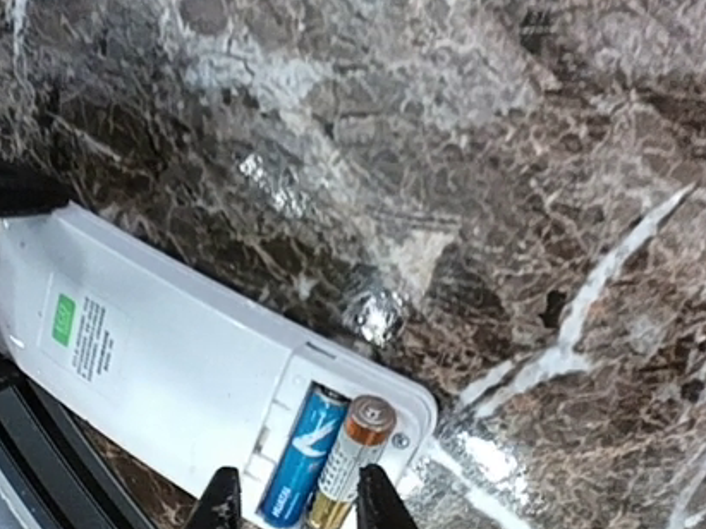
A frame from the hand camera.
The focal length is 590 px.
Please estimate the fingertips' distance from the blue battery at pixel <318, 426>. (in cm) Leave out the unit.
3.3
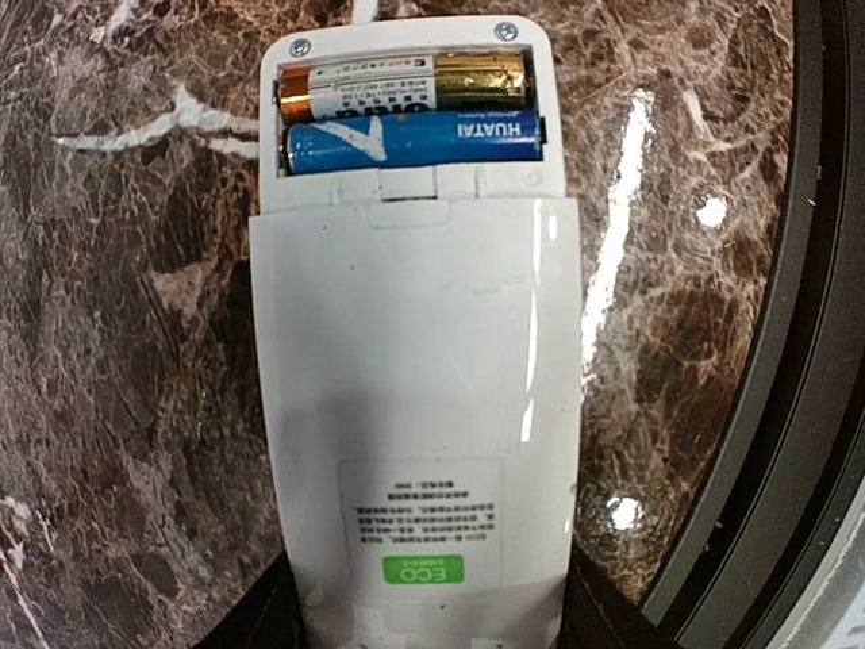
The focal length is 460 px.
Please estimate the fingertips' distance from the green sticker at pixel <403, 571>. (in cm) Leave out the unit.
2.0
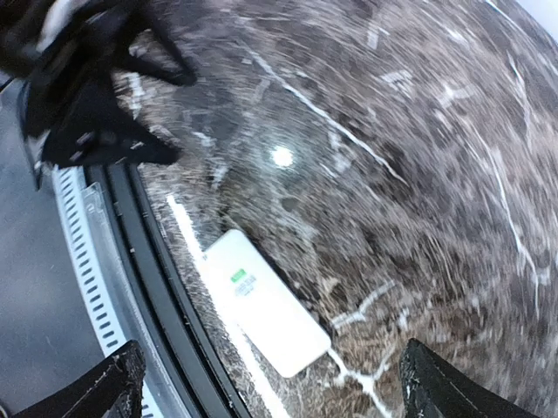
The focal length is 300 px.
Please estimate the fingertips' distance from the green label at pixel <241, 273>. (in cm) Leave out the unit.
16.6
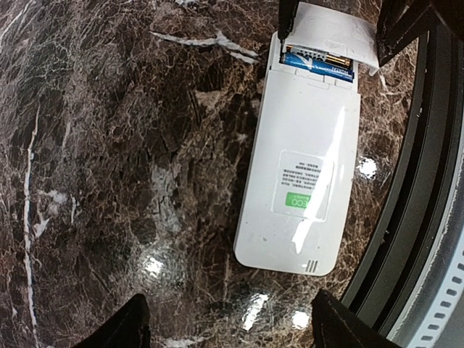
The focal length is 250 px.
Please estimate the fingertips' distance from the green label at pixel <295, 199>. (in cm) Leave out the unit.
5.8
